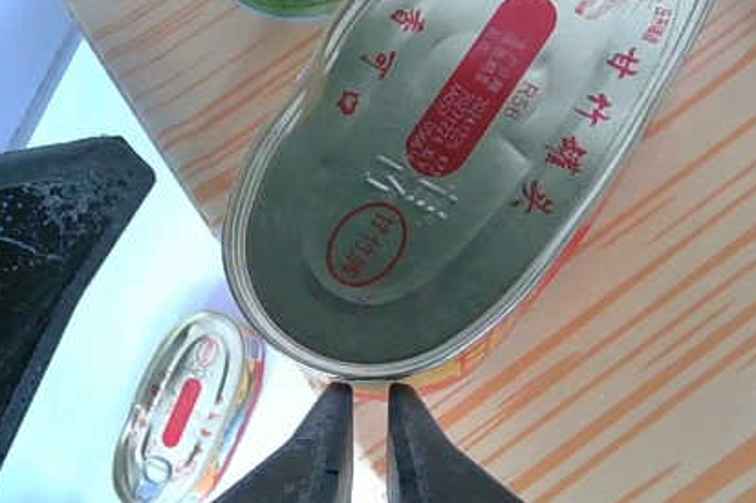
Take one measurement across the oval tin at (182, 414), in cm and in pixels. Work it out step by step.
Physical size ~ 7.8 cm
Opposite edges: (136, 395), (239, 439)
Apparent size = sqrt((239 - 136)**2 + (439 - 395)**2) = 112 px
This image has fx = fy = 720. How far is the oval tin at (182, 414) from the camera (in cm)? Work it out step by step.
Depth = focal length * physical size / apparent size = 720 * 7.8 / 112 = 50.1 cm
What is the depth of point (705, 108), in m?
0.186
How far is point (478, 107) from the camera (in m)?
0.153
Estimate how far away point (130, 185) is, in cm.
13.5
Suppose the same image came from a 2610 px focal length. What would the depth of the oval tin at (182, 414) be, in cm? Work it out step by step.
Depth = focal length * physical size / apparent size = 2610 * 7.8 / 112 = 181.8 cm
